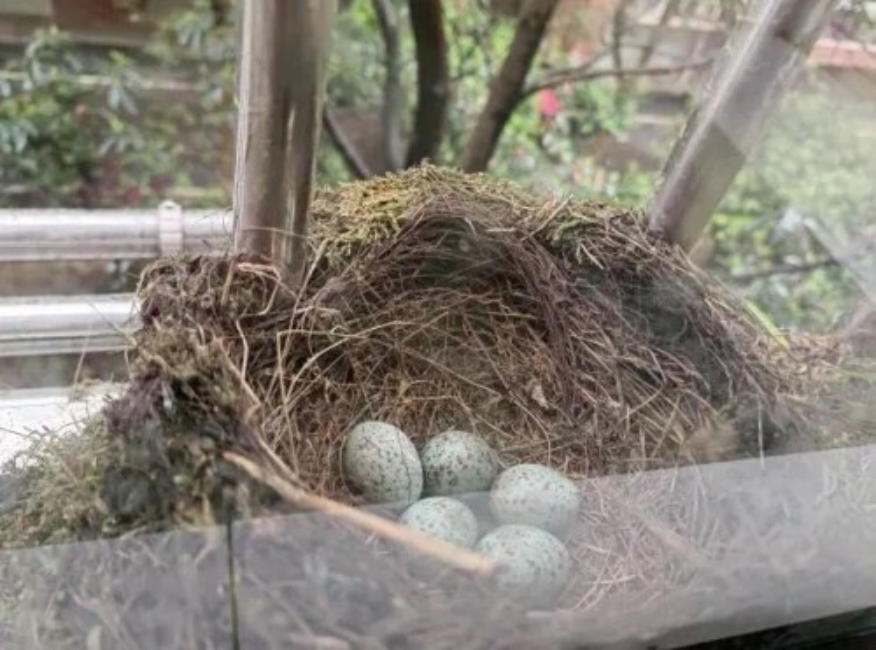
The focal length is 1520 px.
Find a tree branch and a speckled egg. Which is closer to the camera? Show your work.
Tree branch: pixel (608, 72), depth ~ 91.3 cm
Speckled egg: pixel (528, 563), depth ~ 49.7 cm
Depths: 49.7 < 91.3
Closer to the camera: speckled egg
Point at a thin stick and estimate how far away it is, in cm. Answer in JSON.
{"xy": [367, 519], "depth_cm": 47.1}
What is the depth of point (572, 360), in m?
0.604
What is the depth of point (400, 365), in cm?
59.1
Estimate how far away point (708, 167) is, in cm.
62.6
